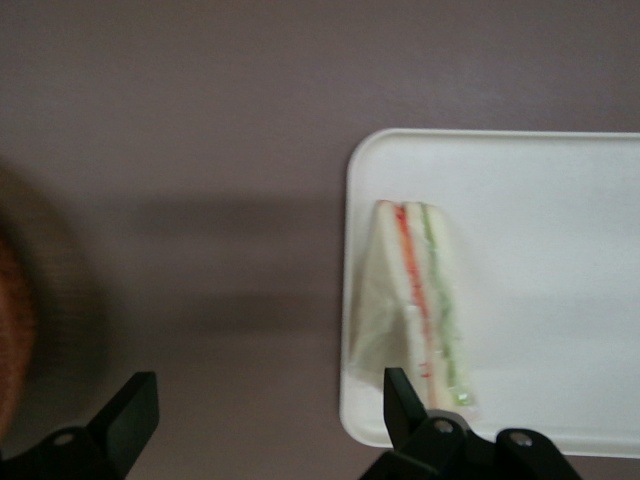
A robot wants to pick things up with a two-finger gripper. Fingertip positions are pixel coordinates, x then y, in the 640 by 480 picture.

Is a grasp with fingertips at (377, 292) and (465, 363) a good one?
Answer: No

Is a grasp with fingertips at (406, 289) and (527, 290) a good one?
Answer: No

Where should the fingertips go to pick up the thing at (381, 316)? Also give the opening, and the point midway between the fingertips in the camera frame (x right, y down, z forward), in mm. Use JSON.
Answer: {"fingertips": [[350, 335], [474, 331]], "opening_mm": 90, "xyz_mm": [65, 64, 282]}

